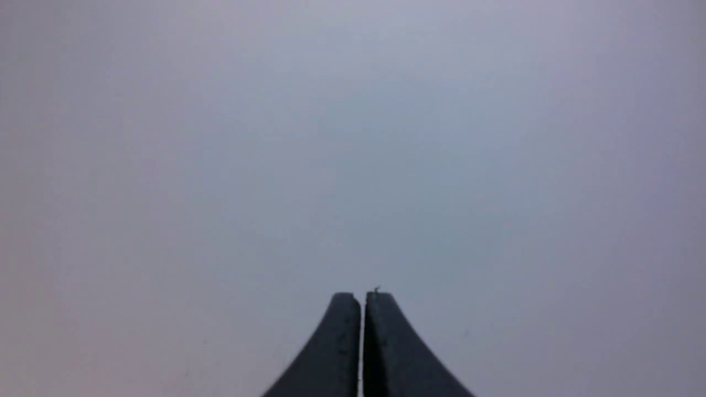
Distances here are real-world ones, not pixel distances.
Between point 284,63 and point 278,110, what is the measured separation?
0.032 meters

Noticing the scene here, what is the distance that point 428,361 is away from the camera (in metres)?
0.083

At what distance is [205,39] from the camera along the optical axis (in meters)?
0.339

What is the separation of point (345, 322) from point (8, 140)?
1.150 ft

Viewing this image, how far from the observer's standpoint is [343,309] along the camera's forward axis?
104 millimetres

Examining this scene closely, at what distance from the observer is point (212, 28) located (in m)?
0.339

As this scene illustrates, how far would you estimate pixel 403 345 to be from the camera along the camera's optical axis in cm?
8.8

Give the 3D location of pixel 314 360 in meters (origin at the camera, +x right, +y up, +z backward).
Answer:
(-0.007, -0.026, -0.083)

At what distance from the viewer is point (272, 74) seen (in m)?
0.334

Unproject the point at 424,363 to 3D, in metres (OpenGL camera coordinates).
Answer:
(0.011, -0.026, -0.082)

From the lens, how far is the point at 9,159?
1.132 ft

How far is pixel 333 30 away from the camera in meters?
0.333

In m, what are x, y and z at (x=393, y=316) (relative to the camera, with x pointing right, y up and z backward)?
(0.008, -0.022, -0.100)

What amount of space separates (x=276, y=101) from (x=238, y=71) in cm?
3.3

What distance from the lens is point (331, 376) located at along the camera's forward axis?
78mm
